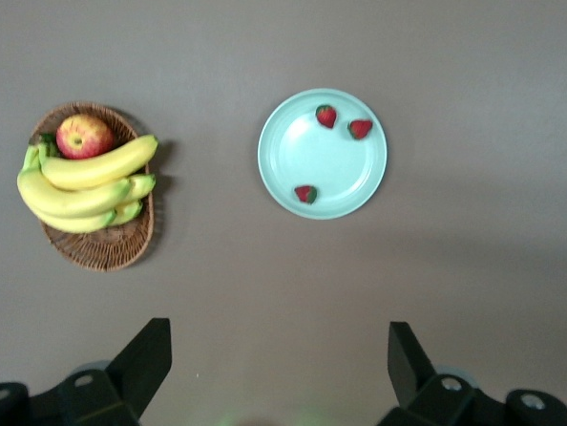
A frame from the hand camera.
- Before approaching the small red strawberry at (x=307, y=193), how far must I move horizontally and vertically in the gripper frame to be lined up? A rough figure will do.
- 16 mm right, then 40 mm up
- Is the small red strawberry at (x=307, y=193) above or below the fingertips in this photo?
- above
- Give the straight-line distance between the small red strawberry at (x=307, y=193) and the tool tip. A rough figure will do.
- about 427 mm
